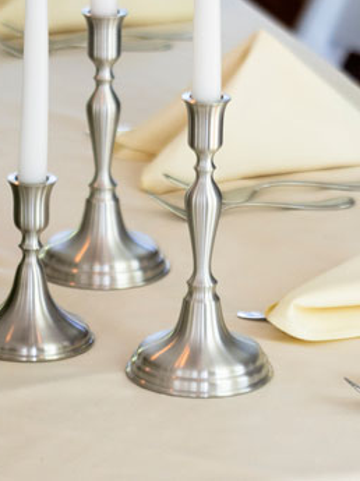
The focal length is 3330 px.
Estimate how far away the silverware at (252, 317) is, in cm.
249.0
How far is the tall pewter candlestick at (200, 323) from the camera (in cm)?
237.5
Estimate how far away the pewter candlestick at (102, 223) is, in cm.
256.9
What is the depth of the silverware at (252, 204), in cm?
272.1
